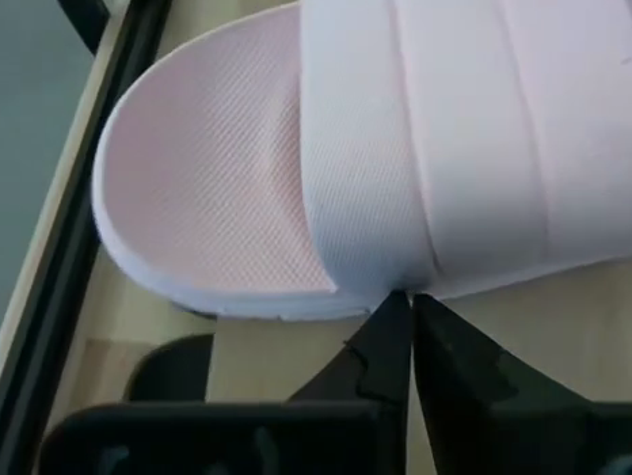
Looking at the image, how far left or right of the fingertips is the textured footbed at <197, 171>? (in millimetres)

Something like 70 millimetres left.

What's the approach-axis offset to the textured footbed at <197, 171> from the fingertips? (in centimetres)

Close to 5.2 centimetres.

